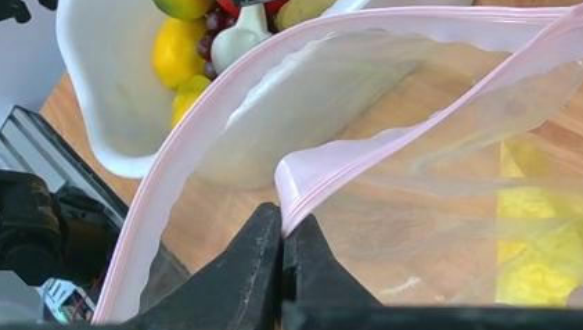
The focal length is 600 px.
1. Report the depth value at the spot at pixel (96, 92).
The camera is 50.7 cm from the spot at pixel (96, 92).
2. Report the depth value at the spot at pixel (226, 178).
The camera is 52.7 cm from the spot at pixel (226, 178).
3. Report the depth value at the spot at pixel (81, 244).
The camera is 58.0 cm from the spot at pixel (81, 244).
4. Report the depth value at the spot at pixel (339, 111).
The camera is 48.9 cm from the spot at pixel (339, 111).
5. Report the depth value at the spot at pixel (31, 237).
The camera is 52.1 cm from the spot at pixel (31, 237).
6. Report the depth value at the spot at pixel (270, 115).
The camera is 44.8 cm from the spot at pixel (270, 115).
